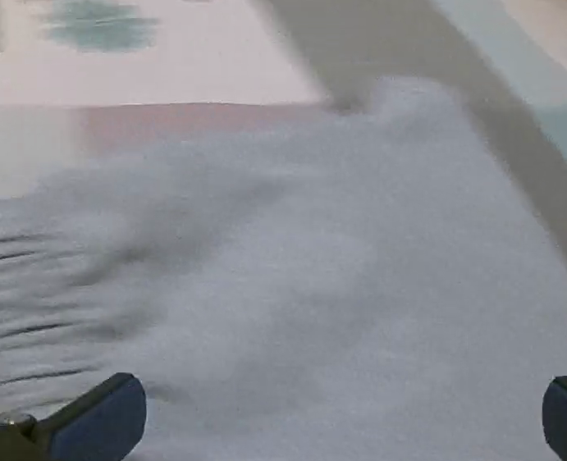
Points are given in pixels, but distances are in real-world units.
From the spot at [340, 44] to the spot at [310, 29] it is 0.027 meters.
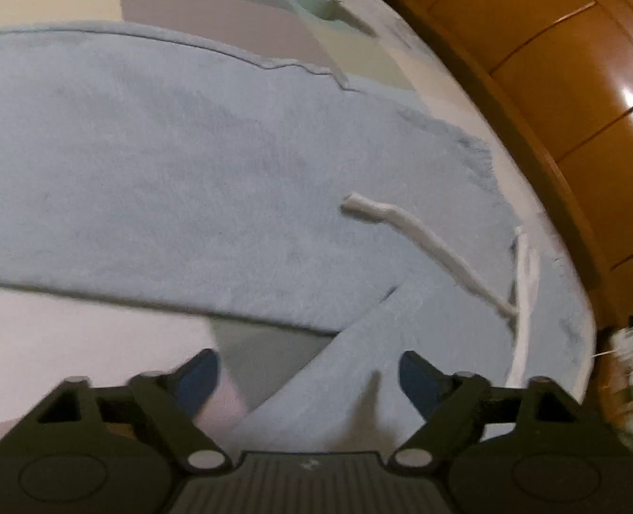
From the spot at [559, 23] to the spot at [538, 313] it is 0.696 meters.
